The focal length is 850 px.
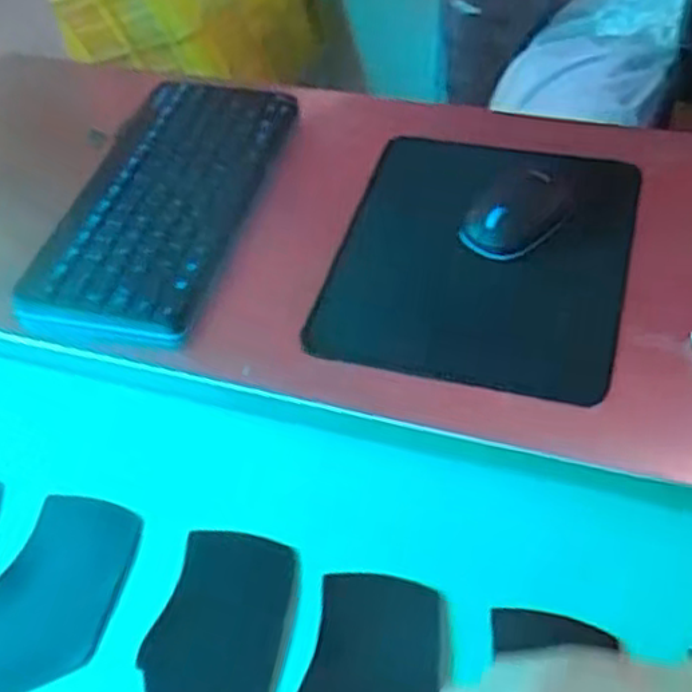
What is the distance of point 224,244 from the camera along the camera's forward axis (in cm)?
65.2

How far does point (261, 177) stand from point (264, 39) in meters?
1.114

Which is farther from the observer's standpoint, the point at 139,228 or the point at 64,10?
the point at 64,10

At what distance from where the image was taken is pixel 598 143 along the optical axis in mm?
718

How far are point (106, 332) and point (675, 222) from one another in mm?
427

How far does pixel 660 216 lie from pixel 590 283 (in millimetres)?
83

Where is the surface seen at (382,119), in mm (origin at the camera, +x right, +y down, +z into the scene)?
(34, -209, 798)

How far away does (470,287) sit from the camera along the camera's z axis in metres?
0.624

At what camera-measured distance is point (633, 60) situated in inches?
50.99

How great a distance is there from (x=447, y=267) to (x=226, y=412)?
0.192 metres

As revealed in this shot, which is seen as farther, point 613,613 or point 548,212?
point 548,212

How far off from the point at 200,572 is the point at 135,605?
0.137 feet

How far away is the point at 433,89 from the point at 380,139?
3.879 ft

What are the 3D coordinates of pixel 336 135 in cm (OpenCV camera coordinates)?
(-0.8, -19.2, 78.8)

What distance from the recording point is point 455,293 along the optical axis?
0.624 metres

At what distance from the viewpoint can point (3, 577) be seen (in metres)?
0.522

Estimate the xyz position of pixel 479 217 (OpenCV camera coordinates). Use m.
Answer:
(0.099, -0.094, 0.631)

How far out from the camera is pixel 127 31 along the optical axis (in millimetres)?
1531

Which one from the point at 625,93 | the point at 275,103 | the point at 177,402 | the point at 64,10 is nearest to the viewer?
the point at 177,402

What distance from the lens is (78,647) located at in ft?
1.618

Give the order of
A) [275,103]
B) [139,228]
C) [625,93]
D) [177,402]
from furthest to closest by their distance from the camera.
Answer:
[625,93] > [275,103] > [139,228] > [177,402]

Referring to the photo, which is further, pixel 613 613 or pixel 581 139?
pixel 581 139

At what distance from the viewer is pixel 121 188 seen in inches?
27.71
